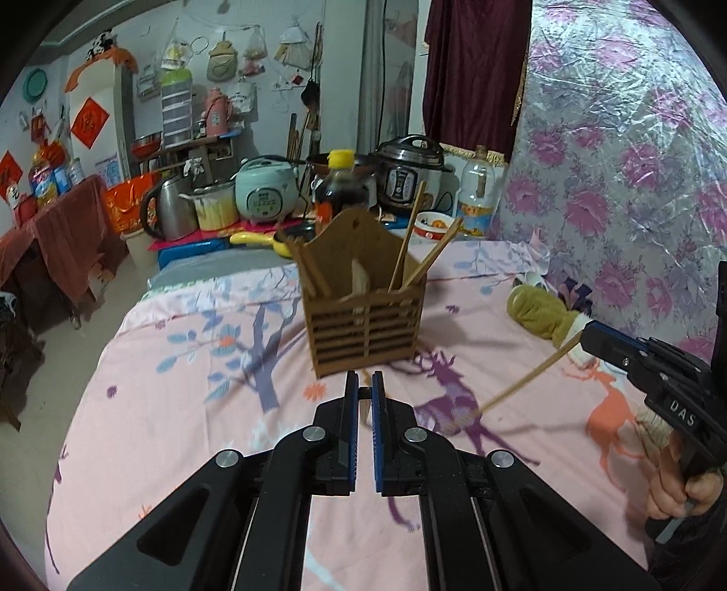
Verify: the surface at (x=258, y=175) has smaller depth from the camera than the pink deer-print sheet at (x=182, y=409). Yes or no? No.
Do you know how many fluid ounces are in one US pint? 16 fluid ounces
What's the camera depth reading for the soy sauce bottle at (x=339, y=189)? 33.4 centimetres.
Range to the kettle at (x=168, y=207)? 73.0 centimetres.
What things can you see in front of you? I can see a slatted wooden holder with sticks, a printed pink cloth, bottles, cookers, a metal kettle, curtains and a black gripper.
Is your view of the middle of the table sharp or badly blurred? Fairly sharp
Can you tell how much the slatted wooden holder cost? No, a photo can't show its price
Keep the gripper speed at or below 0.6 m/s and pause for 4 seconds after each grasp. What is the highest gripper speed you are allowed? 0.6 m/s
